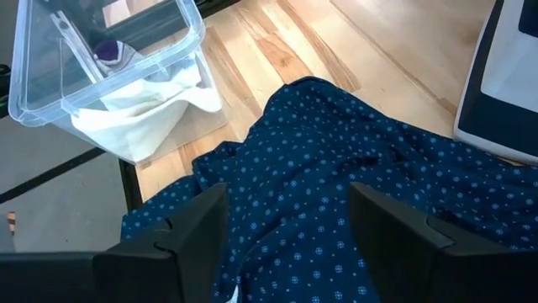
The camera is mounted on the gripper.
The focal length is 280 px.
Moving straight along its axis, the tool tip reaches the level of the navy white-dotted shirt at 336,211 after 7.4 cm.
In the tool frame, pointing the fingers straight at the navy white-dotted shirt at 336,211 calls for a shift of 3.9 cm to the right and 5.5 cm down.
